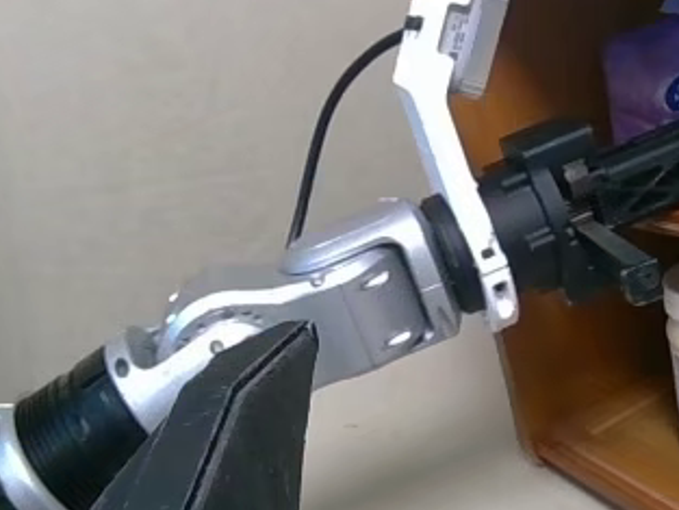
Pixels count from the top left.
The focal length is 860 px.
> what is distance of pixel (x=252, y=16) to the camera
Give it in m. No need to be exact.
0.70 m.
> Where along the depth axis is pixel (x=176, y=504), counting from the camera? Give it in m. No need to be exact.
Pixel (x=176, y=504) sits about 0.07 m away.
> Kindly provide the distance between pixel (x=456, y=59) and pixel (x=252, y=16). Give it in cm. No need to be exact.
About 44 cm.
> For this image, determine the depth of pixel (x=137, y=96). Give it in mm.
Roughly 684 mm.
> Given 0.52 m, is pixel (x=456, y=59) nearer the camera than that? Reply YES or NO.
YES
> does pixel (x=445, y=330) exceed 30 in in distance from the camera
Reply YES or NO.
NO
